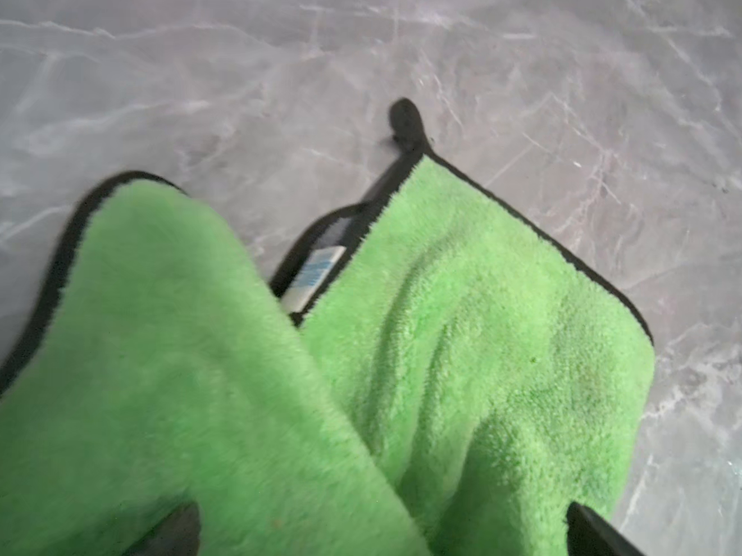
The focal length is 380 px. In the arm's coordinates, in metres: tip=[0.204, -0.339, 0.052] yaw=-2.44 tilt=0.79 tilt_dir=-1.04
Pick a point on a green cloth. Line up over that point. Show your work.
Green cloth: at (382, 446)
Spot straight below the gripper: (384, 517)
Gap right in the image ~ 0.003 m
Gap up in the image ~ 0.017 m
Image right, in the arm's axes = (cos(yaw), sin(yaw)) = (cos(-2.44), sin(-2.44)) = (-0.764, -0.645)
Image up, in the arm's axes = (-sin(yaw), cos(yaw)) = (0.645, -0.764)
Move = gap right * image right + gap up * image up = 0.003 * (-0.764, -0.645) + 0.017 * (0.645, -0.764) = (0.009, -0.015) m
Target = tip + move = (0.204, -0.339) + (0.009, -0.015) = (0.213, -0.354) m
Length of the move = sqrt(0.009**2 + (-0.015)**2) = 0.017 m
Lined up to begin with (within 0.02 m)? 0.017 < 0.02, so yes
